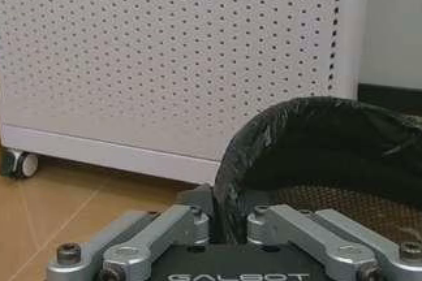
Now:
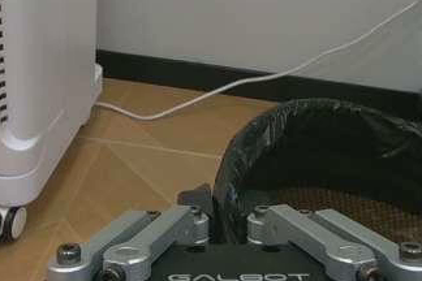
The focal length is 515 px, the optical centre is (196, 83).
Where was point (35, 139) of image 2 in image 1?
hidden
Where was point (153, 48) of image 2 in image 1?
[388, 78]
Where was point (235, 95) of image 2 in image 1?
out of view
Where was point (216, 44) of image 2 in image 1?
out of view
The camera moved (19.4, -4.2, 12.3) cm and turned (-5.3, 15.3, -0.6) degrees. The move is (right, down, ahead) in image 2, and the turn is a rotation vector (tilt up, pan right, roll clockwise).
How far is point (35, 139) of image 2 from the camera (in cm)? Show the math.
Same point in image 1: hidden, so can't triangulate
Estimated depth ≈ 58.6 cm
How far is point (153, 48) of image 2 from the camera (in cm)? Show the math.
Same point in image 1: (388, 78)
Lens distortion: small
Corrected for the turn = (388, 78) rotated by (5.3, -15.3, 0.6) degrees = (243, 33)
Parallax in x = 243 − 153 = 90 px
Pixels from centre = 243 − 196 = 47 px
Depth = (focal length × move right − pixels from centre × move ahead) ÷ parallax = (515 × 19.4 − 47 × 12.3) ÷ 90 = (9991 − 578.1) ÷ 90 = 9412.9 ÷ 90 = 104.6 cm
